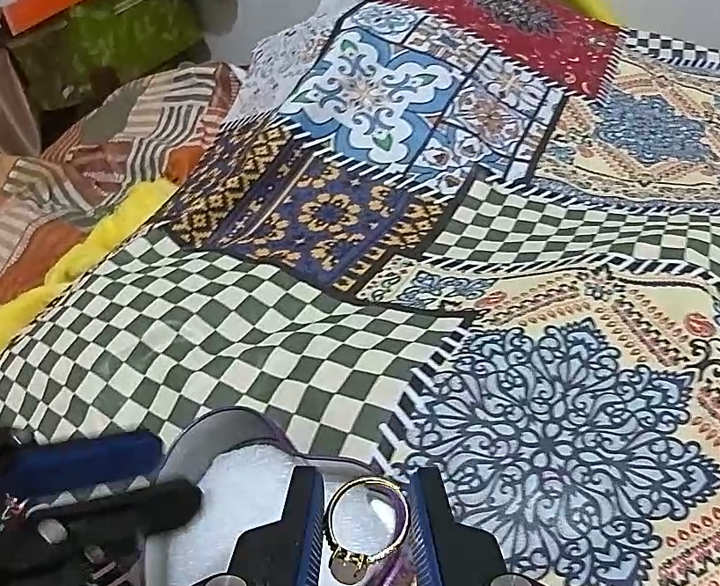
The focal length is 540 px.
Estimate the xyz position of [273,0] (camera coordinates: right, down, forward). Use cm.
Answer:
(-24.5, -85.7, 140.7)

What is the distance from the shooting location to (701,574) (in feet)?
0.43

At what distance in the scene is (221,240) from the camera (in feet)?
1.21

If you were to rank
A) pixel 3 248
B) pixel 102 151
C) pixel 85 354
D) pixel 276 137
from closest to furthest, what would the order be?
1. pixel 85 354
2. pixel 276 137
3. pixel 3 248
4. pixel 102 151

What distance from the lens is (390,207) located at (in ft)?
1.26

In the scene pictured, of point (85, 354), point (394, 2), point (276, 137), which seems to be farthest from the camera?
point (394, 2)

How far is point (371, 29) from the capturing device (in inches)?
17.99

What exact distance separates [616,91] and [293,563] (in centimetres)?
54.9

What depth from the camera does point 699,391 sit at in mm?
192

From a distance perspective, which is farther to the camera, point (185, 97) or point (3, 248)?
point (185, 97)

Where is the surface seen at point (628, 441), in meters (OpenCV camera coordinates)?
(0.105, 0.055, 0.187)

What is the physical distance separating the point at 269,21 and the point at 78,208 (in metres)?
0.97

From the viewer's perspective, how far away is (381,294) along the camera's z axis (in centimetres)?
31.2

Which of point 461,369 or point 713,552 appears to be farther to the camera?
point 461,369

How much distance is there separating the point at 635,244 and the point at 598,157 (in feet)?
0.56

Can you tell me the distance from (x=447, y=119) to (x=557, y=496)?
32.0 cm

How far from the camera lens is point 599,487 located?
176 mm

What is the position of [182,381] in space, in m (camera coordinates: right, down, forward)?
(-0.088, 0.043, 0.258)

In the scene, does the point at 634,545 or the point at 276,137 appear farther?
the point at 276,137

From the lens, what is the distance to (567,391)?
8.37 inches

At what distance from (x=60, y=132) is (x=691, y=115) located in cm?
173.6

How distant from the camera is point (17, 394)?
10.82 inches

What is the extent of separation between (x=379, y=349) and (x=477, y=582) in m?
0.17
